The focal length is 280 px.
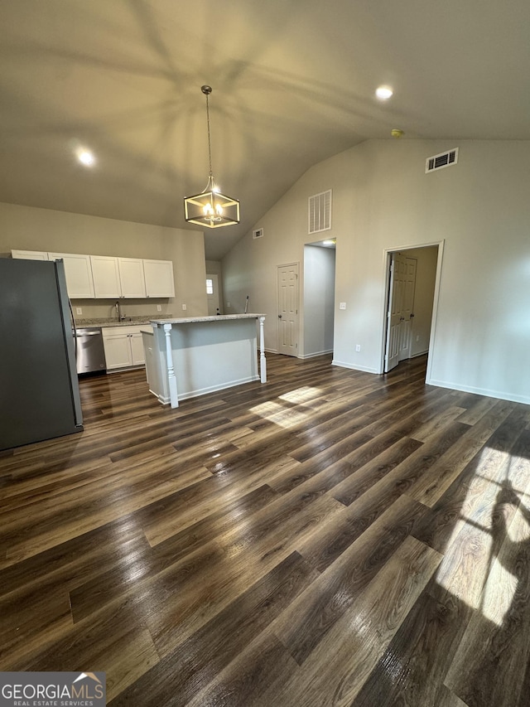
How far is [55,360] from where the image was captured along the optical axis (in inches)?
113

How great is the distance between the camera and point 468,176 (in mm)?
3719

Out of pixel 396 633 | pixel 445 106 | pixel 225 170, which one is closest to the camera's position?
pixel 396 633

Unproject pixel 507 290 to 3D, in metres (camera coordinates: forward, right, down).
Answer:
(3.60, 3.08, -0.80)

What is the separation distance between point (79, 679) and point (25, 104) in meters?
5.12

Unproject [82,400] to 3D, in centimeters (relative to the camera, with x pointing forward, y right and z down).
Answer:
(408, -263, 68)

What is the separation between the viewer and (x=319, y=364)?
589 cm

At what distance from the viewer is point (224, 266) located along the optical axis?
8.55m

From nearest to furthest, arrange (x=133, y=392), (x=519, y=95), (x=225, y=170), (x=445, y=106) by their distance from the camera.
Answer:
(x=519, y=95)
(x=445, y=106)
(x=133, y=392)
(x=225, y=170)

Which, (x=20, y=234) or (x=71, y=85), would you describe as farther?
(x=20, y=234)

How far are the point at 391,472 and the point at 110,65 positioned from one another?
4.86 m

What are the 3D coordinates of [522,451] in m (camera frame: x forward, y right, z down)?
(2.59, 2.34, 0.89)

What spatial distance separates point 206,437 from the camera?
2943 millimetres

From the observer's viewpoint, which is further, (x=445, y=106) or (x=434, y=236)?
(x=434, y=236)

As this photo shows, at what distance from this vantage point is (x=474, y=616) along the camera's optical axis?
1.28 meters

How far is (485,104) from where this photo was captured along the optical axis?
273 centimetres

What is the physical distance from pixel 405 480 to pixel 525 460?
1.19 metres

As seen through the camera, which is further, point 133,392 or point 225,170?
point 225,170

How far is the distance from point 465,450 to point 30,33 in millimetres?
5512

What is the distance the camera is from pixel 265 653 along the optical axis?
115 cm

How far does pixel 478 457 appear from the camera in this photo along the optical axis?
2.49m

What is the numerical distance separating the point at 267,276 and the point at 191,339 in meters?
3.74

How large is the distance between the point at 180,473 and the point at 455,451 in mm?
2434
